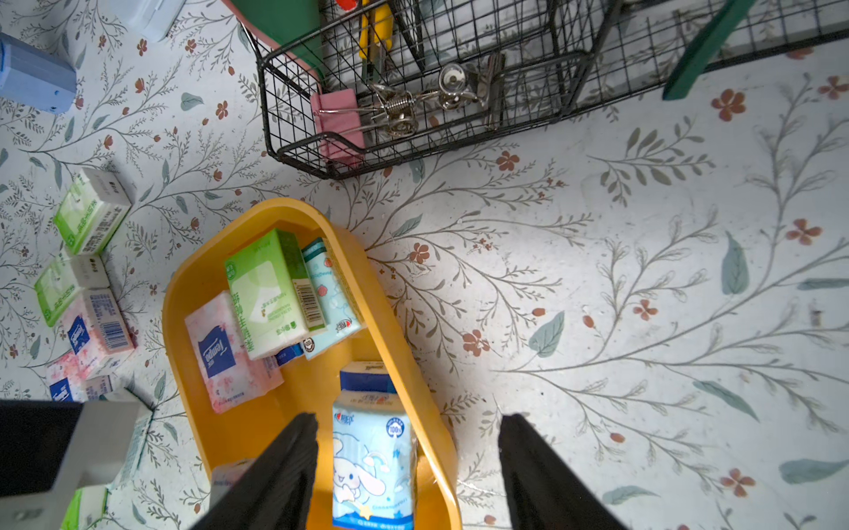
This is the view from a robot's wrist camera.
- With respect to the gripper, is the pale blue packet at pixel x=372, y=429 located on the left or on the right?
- Left.
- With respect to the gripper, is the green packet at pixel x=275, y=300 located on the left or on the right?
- Left.
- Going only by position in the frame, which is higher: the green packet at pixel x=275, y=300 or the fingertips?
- The green packet at pixel x=275, y=300.
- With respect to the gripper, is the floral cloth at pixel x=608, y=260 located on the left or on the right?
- Right.
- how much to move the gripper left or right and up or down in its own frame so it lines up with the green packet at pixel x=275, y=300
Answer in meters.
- 0.095 meters left; 0.028 meters down.
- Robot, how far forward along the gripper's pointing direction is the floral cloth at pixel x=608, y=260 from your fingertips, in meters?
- Roughly 0.120 meters.
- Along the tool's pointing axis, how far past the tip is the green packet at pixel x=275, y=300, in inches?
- Roughly 4.3 inches.
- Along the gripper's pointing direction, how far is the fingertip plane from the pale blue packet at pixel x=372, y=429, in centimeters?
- Roughly 5.8 centimeters.
